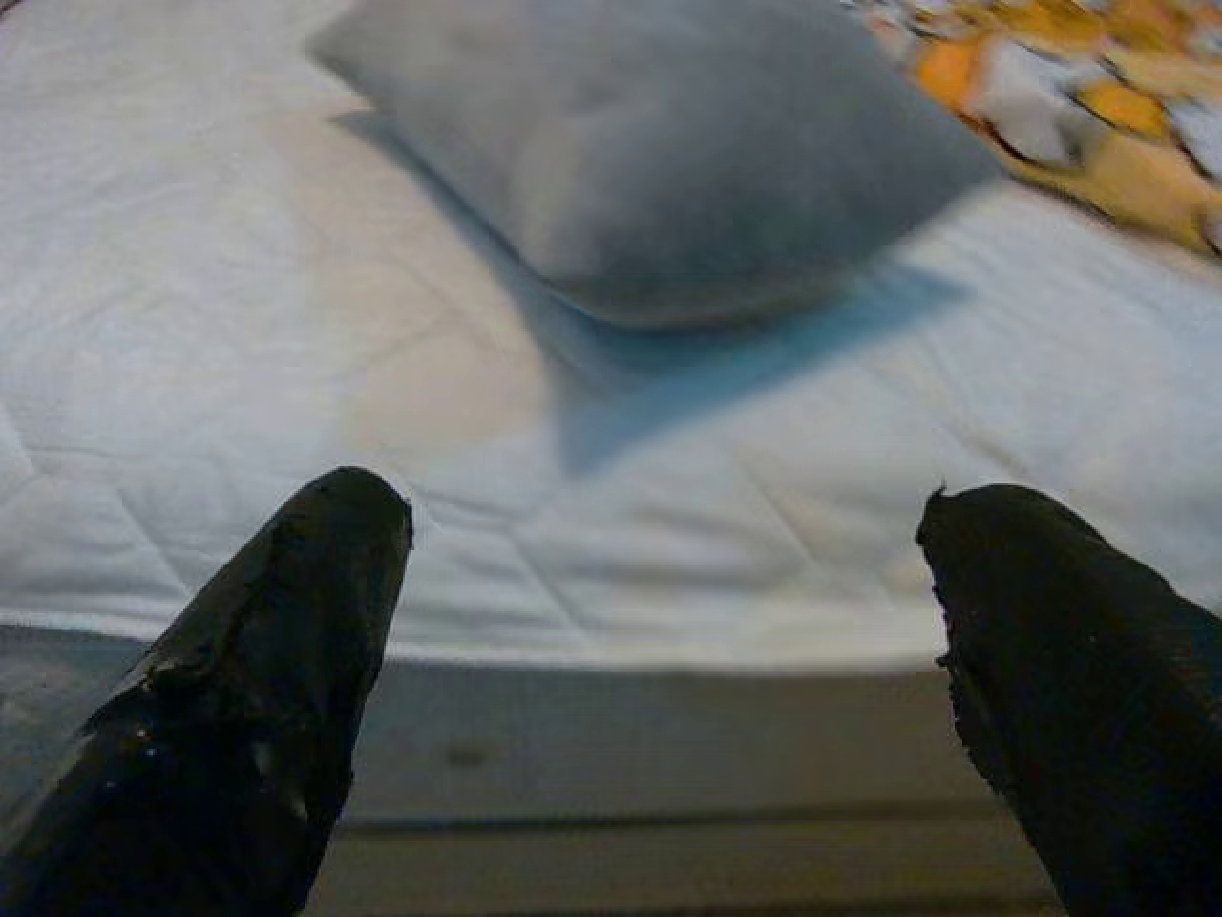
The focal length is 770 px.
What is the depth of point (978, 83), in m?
0.58
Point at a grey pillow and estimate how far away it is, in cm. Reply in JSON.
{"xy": [684, 161], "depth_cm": 30.7}
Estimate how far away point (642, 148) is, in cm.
30.6
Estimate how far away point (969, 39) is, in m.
0.61
